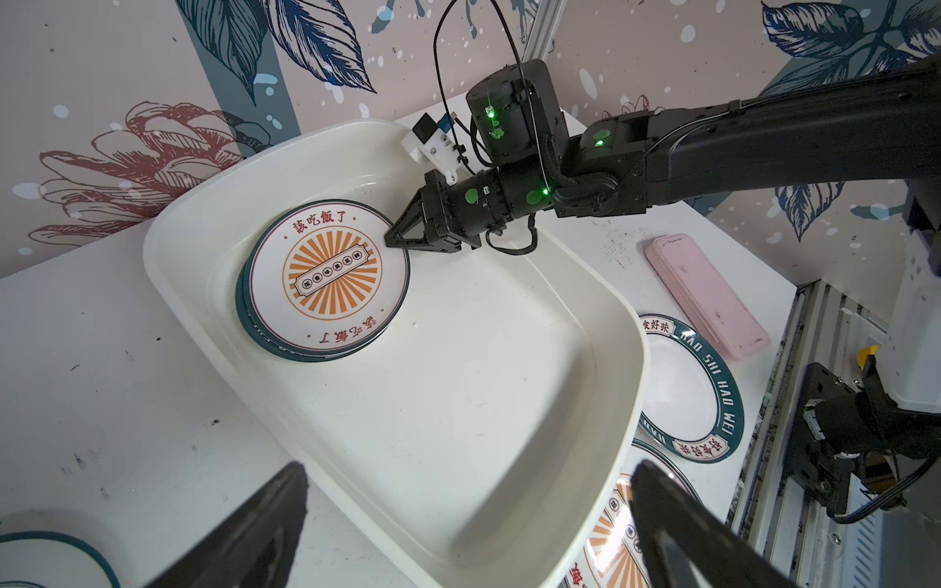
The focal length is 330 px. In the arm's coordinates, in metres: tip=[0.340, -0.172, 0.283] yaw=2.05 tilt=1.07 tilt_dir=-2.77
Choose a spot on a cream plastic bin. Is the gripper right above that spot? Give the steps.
Cream plastic bin: pixel (462, 433)
Where the gripper would land: (412, 514)
Error right in the image ≈ 0.047 m
Error up in the image ≈ 0.067 m
Image right, in the arm's axes = (cos(yaw), sin(yaw)) = (cos(2.05), sin(2.05)) = (-0.461, 0.887)
Image up, in the arm's axes = (-sin(yaw), cos(yaw)) = (-0.887, -0.461)
Move = error right · image right + error up · image up = 0.047 · (-0.461, 0.887) + 0.067 · (-0.887, -0.461) = (-0.081, 0.011) m
Goal = tip + move = (0.340, -0.172) + (-0.081, 0.011) = (0.259, -0.161) m
Distance to move = √((-0.081)² + 0.011²) = 0.082 m
Lined up (within 0.02 m)? 0.082 ≥ 0.02, so no
